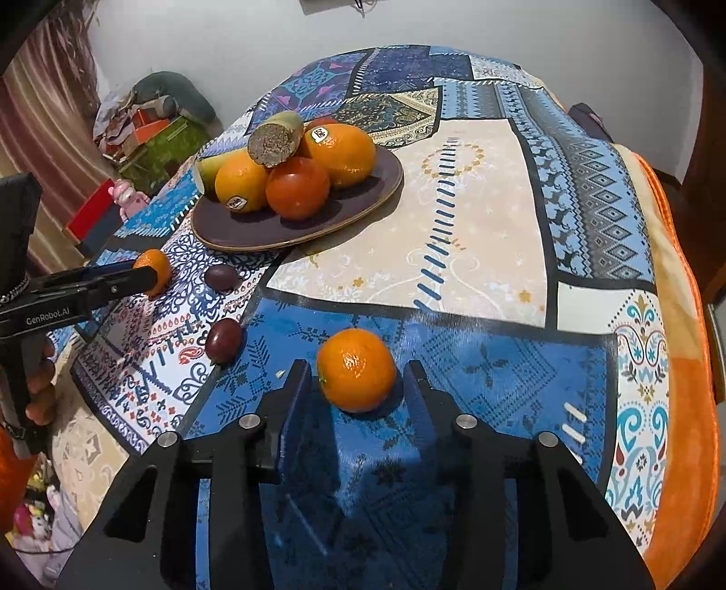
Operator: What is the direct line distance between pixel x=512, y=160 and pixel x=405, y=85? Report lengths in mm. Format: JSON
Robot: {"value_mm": 319}
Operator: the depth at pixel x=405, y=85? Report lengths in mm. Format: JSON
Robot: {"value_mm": 357}
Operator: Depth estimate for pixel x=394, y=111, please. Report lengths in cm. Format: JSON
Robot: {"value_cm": 32.6}
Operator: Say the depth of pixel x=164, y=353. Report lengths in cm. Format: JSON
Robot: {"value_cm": 15.2}
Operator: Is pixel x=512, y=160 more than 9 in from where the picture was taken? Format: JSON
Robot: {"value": false}
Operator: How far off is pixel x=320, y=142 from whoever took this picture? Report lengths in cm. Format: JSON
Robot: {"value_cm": 18.9}
